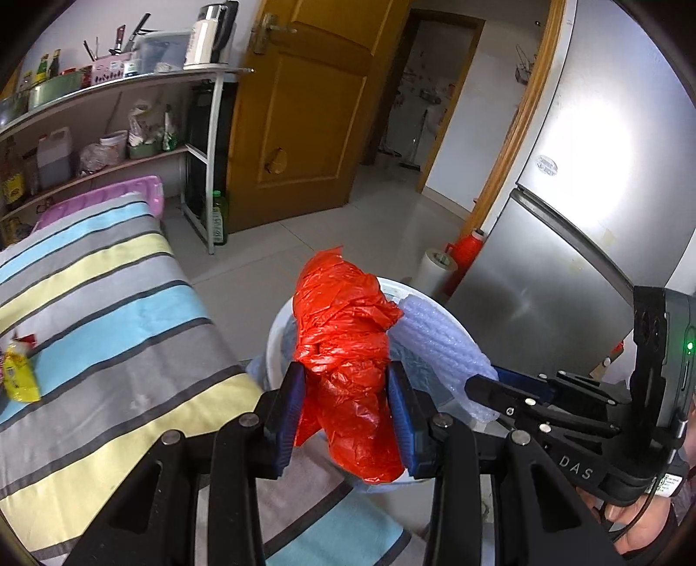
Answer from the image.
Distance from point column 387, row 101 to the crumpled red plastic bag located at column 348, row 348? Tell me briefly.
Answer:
roughly 300.9 cm
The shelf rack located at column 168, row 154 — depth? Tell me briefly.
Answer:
It's about 77.9 cm away.
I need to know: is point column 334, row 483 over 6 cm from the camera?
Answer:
yes
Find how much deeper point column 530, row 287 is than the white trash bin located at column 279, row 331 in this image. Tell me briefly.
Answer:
Estimated 30.9 cm.
